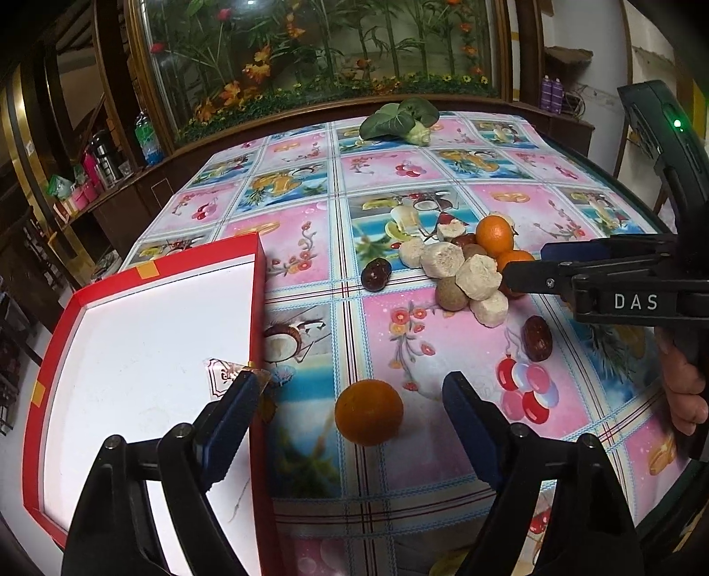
From where the picture was taken, the point at (x=414, y=411) is about 13.2 cm away.
The camera is separated from the point at (x=182, y=375) by 15.5 cm.
Weighing the point at (x=254, y=248) against the point at (x=327, y=100) for camera distance, the nearer is the point at (x=254, y=248).
Relative to the camera, the point at (x=298, y=228) sits at a depth of 26.2 cm.
Of the point at (x=519, y=228) and the point at (x=223, y=516), the lower depth value goes to the point at (x=223, y=516).
